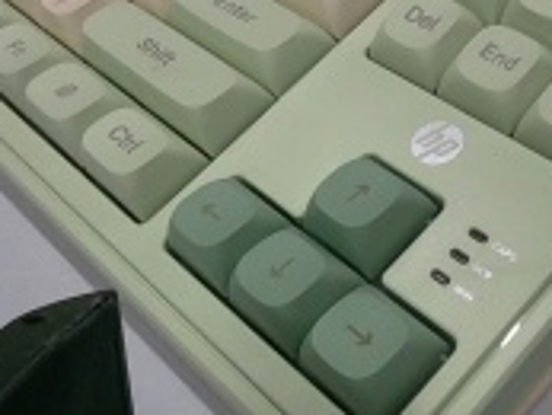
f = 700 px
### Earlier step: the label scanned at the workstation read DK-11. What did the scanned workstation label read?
DK-11

### How far is the green arrow keys at [307, 272] from me, looking through this camera? Round it.
11 cm

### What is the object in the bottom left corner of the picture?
It is a black, pointed part that looks like the tip of a gripper finger.

### Does point [547, 400] lie farther from the camera than point [20, 199]? Answer yes or no.
no

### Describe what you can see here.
A close-up of part of a light green HP keyboard with darker green arrow keys, with a black pointed tip at the edge of the view.

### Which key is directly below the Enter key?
The Shift key is below the Enter key.

### what is distance between the green arrow keys at [307, 272] and point [480, 87]
Round it.
5 cm

